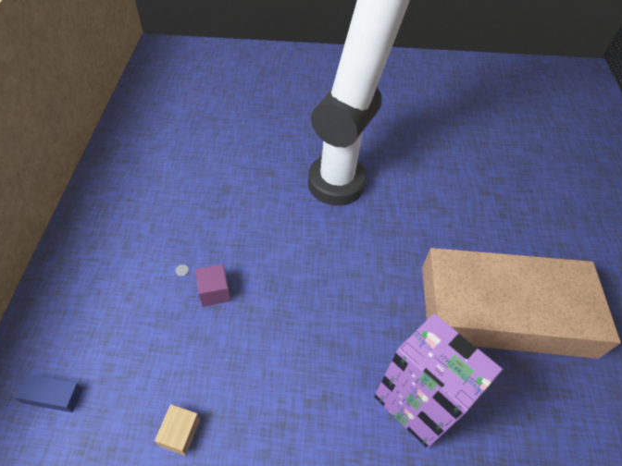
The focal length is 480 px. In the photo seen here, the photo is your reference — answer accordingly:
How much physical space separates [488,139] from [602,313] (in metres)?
0.432

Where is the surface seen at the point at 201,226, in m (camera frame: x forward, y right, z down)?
(0.849, -0.197, -0.012)

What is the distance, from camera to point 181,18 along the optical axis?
96.38 inches

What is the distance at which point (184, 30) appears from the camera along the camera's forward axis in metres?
2.383

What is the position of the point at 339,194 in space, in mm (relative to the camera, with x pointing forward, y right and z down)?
(867, 49, -69)

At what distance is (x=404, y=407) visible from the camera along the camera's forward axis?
2.060 feet

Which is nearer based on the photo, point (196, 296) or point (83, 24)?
point (196, 296)

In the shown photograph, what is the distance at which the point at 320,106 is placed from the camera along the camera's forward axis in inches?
29.16

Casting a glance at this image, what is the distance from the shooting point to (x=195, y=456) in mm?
624

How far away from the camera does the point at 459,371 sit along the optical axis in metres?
0.540

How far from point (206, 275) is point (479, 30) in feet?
7.442

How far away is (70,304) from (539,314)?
71.1 centimetres

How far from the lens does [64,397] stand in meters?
0.631

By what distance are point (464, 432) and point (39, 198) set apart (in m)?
0.767

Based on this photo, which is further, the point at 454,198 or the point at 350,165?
the point at 454,198

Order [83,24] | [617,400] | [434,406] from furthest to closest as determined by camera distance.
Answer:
[83,24] → [617,400] → [434,406]

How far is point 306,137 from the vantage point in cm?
100.0
